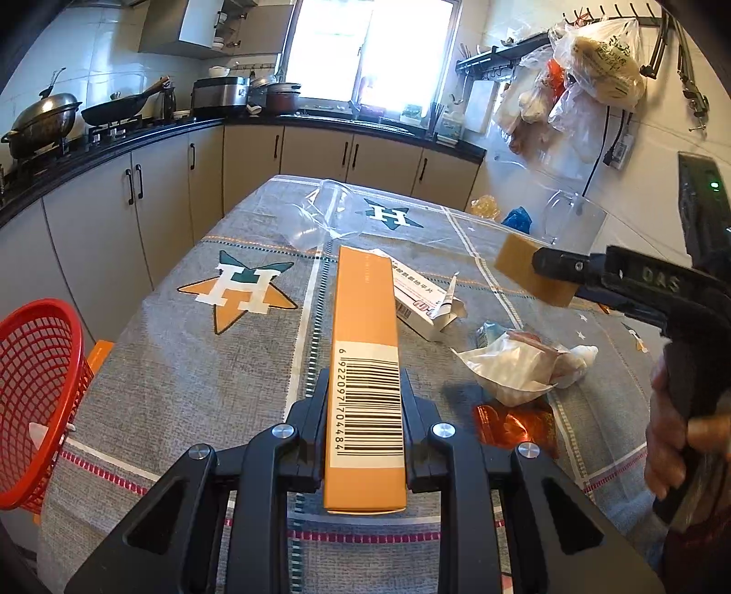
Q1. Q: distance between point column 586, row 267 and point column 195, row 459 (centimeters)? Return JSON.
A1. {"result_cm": 19.8}

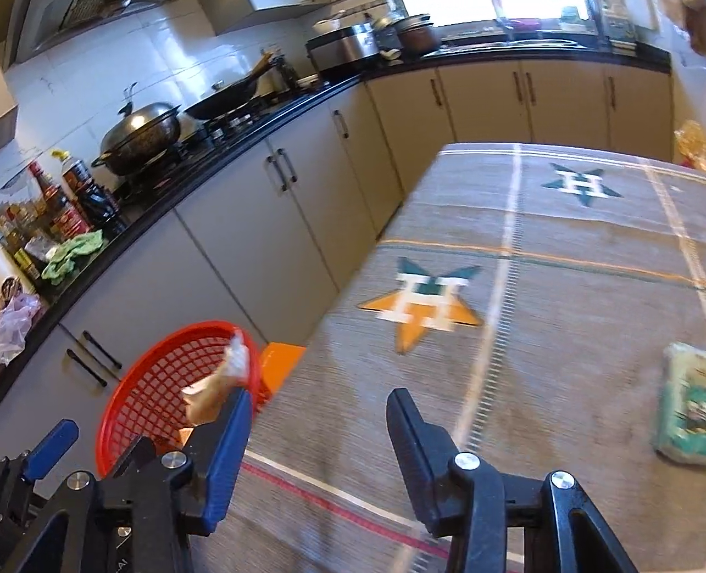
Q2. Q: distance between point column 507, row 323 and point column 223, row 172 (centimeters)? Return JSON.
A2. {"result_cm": 84.3}

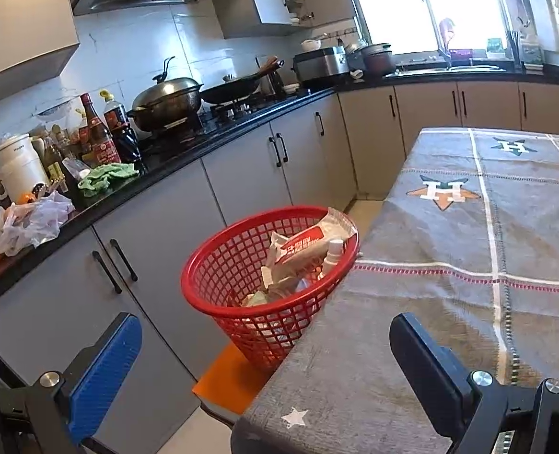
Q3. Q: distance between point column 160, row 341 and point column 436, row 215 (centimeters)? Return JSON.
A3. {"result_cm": 78.0}

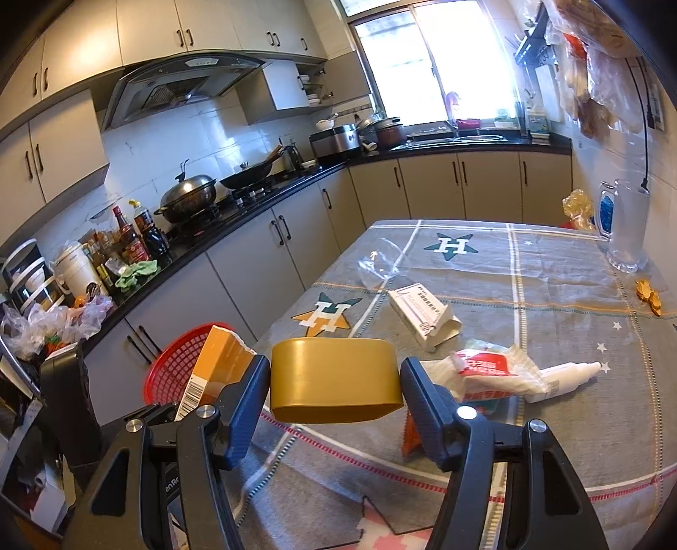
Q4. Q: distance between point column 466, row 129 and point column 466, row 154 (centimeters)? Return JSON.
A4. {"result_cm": 46.1}

